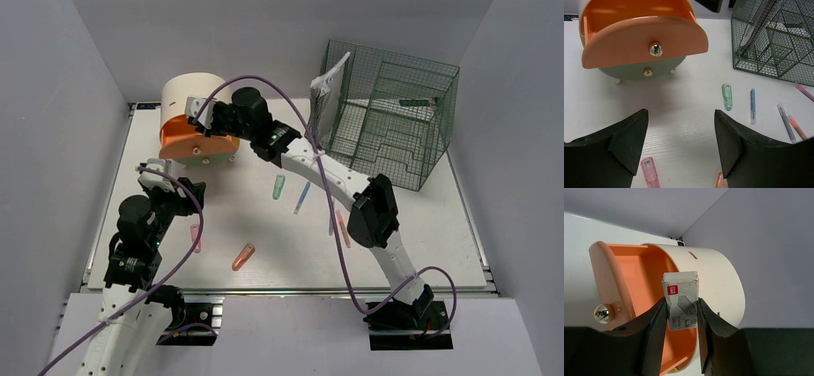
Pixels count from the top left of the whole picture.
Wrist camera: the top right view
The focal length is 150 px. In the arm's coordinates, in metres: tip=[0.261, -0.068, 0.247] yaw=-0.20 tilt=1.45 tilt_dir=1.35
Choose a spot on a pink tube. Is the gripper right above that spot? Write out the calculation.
Pink tube: at (649, 172)
Where the gripper would land: (662, 157)
Offset right in the picture ≈ -0.027 m
Offset up in the picture ≈ -0.032 m
Picture right, in the arm's axes = (cos(yaw), sin(yaw)) = (cos(-0.20), sin(-0.20)) = (0.980, -0.199)
Picture up, in the arm's axes = (-sin(yaw), cos(yaw)) = (0.199, 0.980)
Move = offset right · picture right + offset up · picture up = -0.027 · (0.980, -0.199) + (-0.032) · (0.199, 0.980) = (-0.033, -0.026) m
Goal = tip + move = (0.261, -0.068) + (-0.033, -0.026) = (0.228, -0.094) m
Length of the move = √((-0.033)² + (-0.026)²) = 0.042 m
Lined up (within 0.02 m)? 0.042 ≥ 0.02, so no
